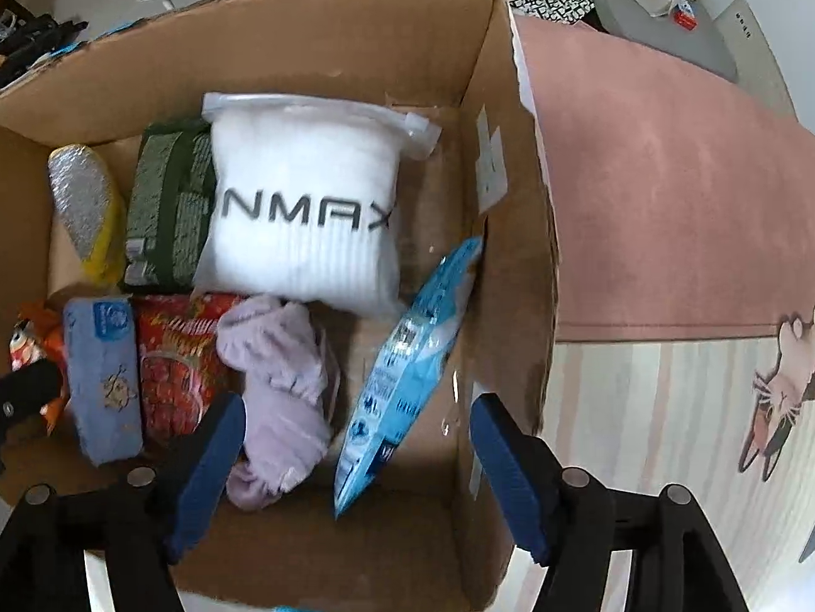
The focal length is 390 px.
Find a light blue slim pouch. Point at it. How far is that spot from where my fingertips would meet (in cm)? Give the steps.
Where the fingertips would meet: pixel (359, 403), depth ≈ 12.9 cm
Light blue slim pouch: pixel (410, 361), depth ≈ 18.7 cm
Ahead = object depth - fingertip depth = 18.7 - 12.9 = 5.8 cm
Right of the fingertips ≈ 2.5 cm
Down from the fingertips ≈ -0.5 cm
Distance = √(ahead² + right² + down²) = √(5.8² + 2.5² + (-0.5)²) = 6.3 cm
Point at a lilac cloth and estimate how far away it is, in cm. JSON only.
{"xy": [277, 385], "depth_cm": 17.6}
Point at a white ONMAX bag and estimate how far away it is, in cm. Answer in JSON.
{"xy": [309, 209], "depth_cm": 16.5}
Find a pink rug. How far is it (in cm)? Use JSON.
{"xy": [673, 198], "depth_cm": 20.5}
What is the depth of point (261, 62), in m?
0.171
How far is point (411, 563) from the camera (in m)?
0.144
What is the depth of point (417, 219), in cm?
21.7
